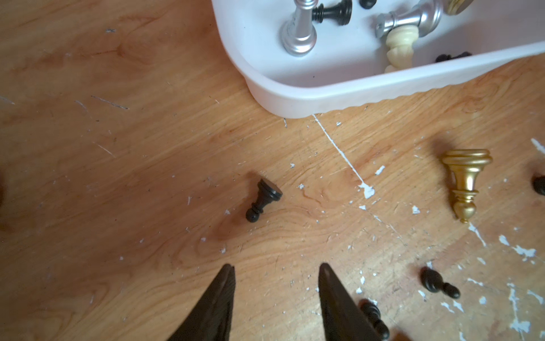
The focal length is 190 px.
What's the along-axis gap between the gripper tips and the toppled black pawn @ 263,201?
(A) 0.09m
(B) 0.13m
(C) 0.06m
C
How big is the sideways gap from the hand to the toppled black pawn @ 263,201, and which way (meters)? No need to be exact.
left 0.01m
